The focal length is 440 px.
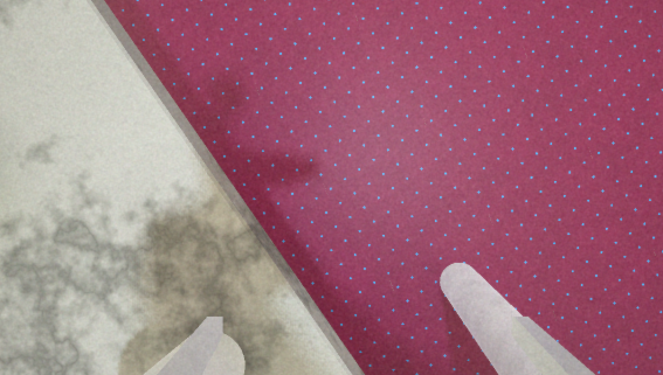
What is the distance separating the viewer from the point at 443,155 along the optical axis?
100.1cm

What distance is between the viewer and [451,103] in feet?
3.242

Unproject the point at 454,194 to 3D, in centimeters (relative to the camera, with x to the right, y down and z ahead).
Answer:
(28.8, 1.5, 101.0)

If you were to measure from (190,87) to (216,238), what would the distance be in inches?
31.62

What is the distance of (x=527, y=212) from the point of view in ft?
3.312

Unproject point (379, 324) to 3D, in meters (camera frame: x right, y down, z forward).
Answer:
(0.116, 0.321, 1.047)

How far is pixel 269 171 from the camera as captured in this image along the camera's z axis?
1.016 metres

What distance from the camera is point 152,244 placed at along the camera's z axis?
0.939 feet

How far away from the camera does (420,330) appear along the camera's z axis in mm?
1045

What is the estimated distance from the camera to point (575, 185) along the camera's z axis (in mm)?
1000

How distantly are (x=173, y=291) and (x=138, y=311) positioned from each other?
1.03 inches

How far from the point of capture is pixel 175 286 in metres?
0.289

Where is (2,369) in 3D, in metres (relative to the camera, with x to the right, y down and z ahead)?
(-0.212, 0.117, 0.297)

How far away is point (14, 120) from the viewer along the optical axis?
28.0cm
